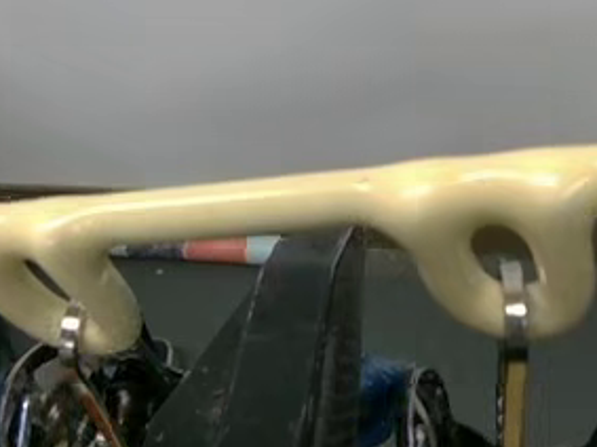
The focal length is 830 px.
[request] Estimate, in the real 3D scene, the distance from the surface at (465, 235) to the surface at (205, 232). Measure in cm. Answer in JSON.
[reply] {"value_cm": 2.9}
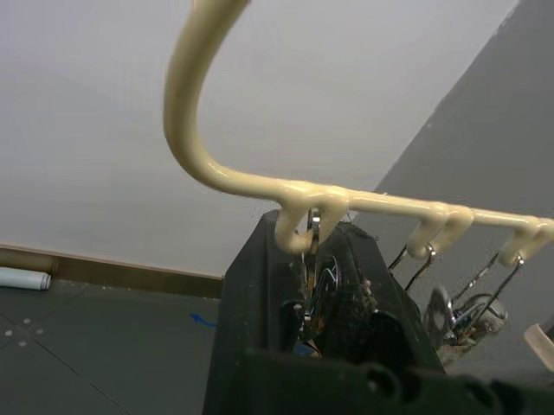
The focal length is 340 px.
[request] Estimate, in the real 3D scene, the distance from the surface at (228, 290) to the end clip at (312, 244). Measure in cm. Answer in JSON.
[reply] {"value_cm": 2.2}
